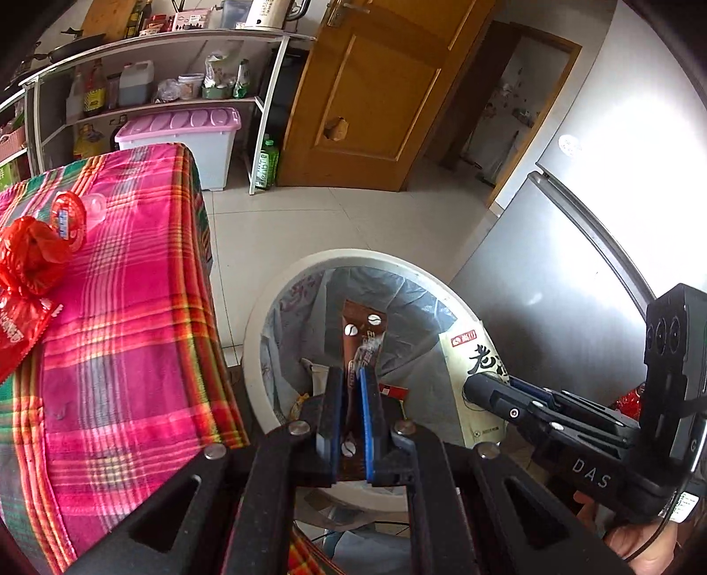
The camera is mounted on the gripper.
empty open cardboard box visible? no
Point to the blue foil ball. not in this picture
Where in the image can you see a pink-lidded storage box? (185,132)
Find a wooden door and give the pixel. (376,92)
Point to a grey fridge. (574,247)
